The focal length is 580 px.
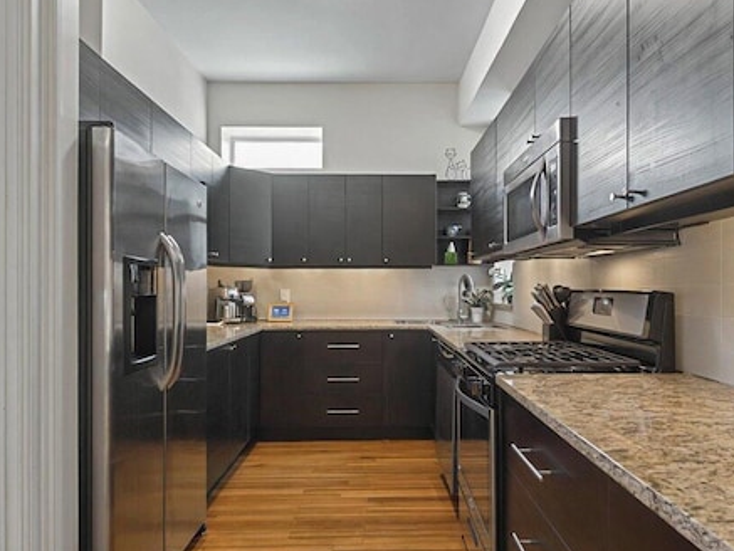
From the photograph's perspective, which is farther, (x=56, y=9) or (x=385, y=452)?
(x=385, y=452)

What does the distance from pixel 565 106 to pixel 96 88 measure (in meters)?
1.82

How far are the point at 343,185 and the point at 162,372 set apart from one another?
2939mm

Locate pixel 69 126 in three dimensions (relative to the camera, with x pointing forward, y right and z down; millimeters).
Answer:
(1783, -896, -448)

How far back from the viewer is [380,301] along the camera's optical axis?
201 inches

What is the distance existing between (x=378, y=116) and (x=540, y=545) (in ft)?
13.6

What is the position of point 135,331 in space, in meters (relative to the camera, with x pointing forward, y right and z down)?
(2.07, -0.82, 0.20)

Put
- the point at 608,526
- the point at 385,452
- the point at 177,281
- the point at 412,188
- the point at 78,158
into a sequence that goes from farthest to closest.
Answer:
1. the point at 412,188
2. the point at 385,452
3. the point at 177,281
4. the point at 78,158
5. the point at 608,526

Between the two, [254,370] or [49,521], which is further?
[254,370]

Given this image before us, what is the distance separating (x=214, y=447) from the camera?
3.23 meters

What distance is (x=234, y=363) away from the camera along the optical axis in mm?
3690

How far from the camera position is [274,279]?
511 cm

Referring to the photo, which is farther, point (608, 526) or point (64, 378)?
point (64, 378)

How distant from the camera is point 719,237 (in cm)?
165

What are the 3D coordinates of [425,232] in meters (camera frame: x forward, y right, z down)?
(4.86, 0.50, -0.36)

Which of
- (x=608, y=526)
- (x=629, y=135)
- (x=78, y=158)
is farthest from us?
(x=78, y=158)

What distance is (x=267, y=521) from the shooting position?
291 cm

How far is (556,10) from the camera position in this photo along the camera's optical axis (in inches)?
116

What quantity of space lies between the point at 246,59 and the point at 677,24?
3739mm

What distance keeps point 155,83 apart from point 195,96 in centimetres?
84

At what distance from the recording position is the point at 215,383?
3.24m

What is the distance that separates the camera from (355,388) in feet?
14.6

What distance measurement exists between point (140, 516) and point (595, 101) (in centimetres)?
206
